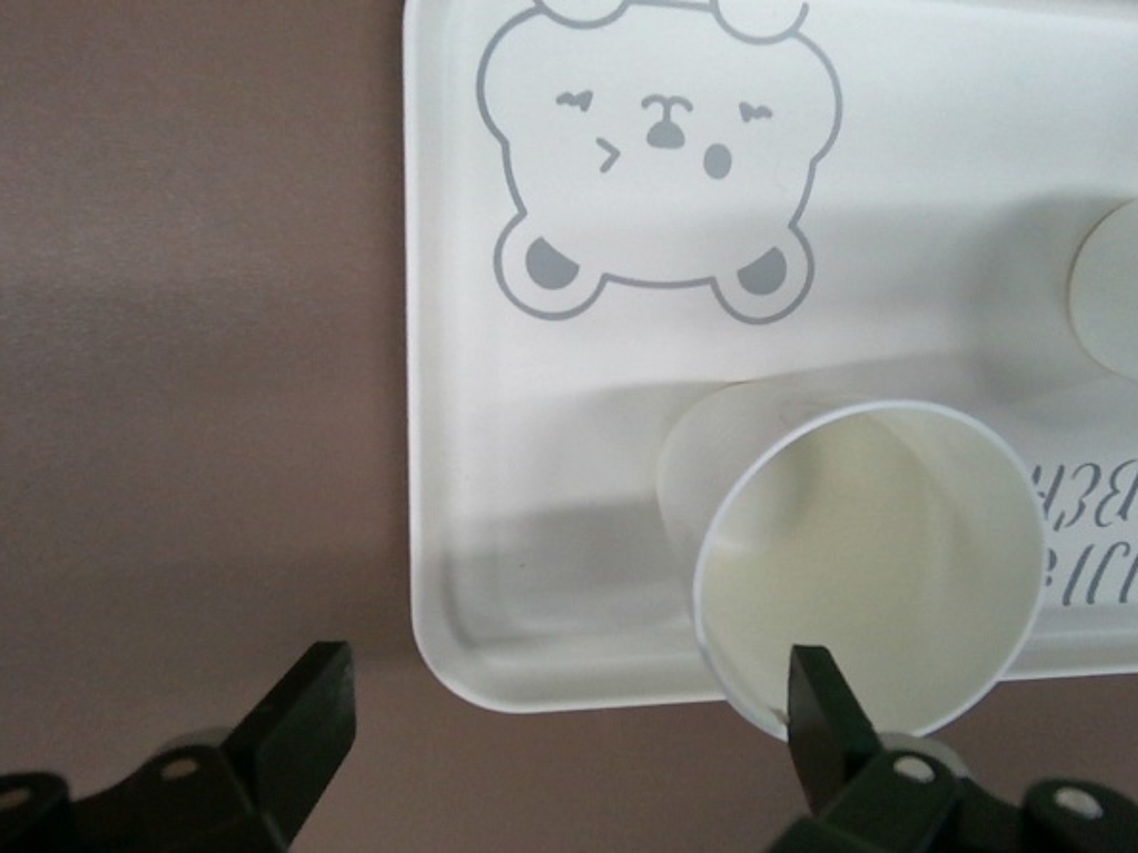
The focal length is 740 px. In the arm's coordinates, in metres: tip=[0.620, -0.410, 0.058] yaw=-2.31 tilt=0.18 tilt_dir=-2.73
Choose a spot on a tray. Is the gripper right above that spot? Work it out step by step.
Tray: pixel (707, 163)
Where the gripper would land: (549, 578)
Offset right in the picture ≈ 0.049 m
Offset up in the picture ≈ 0.122 m
Picture right, in the arm's axes = (cos(yaw), sin(yaw)) = (cos(-2.31), sin(-2.31)) = (-0.674, -0.739)
Picture up, in the arm's axes = (-sin(yaw), cos(yaw)) = (0.739, -0.674)
Move = offset right * picture right + offset up * picture up = 0.049 * (-0.674, -0.739) + 0.122 * (0.739, -0.674) = (0.057, -0.118) m
Goal = tip + move = (0.620, -0.410) + (0.057, -0.118) = (0.677, -0.528) m
Length of the move = sqrt(0.057^2 + (-0.118)^2) = 0.131 m
Lined up (within 0.02 m)? 0.131 >= 0.02, so no
